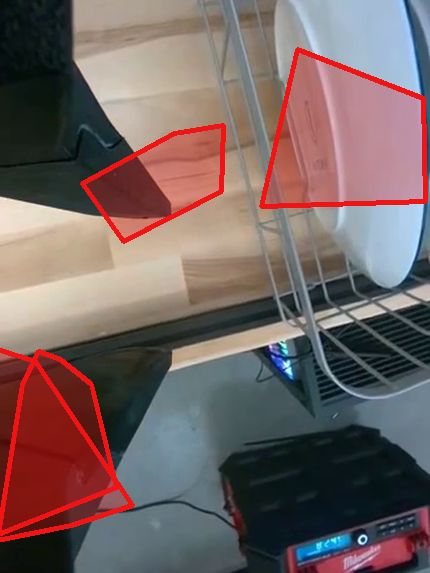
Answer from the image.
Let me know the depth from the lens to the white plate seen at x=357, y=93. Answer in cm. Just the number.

15.2

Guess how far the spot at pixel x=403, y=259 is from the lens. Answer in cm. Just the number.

18.1

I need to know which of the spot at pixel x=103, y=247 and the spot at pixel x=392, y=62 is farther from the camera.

spot at pixel x=103, y=247

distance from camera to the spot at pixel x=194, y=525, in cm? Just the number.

127.3

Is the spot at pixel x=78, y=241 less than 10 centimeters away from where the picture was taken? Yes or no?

no

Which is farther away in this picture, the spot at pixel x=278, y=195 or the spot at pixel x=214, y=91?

spot at pixel x=214, y=91

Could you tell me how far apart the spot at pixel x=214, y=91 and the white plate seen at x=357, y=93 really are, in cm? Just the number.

18.8

